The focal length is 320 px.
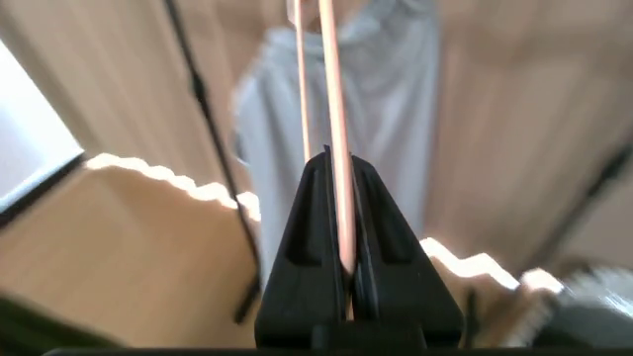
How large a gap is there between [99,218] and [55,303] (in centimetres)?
37.2

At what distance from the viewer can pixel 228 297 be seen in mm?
1148

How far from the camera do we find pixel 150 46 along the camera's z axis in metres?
0.91

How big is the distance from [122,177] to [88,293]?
56.9 centimetres

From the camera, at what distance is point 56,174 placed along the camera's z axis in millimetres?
1604

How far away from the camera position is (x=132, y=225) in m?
1.38

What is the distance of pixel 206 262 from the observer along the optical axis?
124.0cm

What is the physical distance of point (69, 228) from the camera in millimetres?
1396

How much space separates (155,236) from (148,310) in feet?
1.01

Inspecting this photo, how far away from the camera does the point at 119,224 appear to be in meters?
1.39

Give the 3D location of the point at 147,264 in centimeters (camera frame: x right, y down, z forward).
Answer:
(-66.7, 33.6, 125.6)

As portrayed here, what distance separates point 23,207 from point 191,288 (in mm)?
1021

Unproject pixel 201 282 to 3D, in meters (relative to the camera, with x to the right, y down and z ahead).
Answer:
(-0.431, 0.384, 1.192)

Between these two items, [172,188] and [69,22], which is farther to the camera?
[172,188]

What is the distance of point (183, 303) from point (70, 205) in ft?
2.67

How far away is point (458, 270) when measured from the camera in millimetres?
1130

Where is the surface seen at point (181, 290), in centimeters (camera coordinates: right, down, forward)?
(-50.1, 41.0, 118.0)

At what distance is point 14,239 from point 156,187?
63.5 centimetres

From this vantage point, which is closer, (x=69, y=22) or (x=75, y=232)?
(x=69, y=22)

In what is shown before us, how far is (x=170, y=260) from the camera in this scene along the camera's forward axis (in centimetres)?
126.0
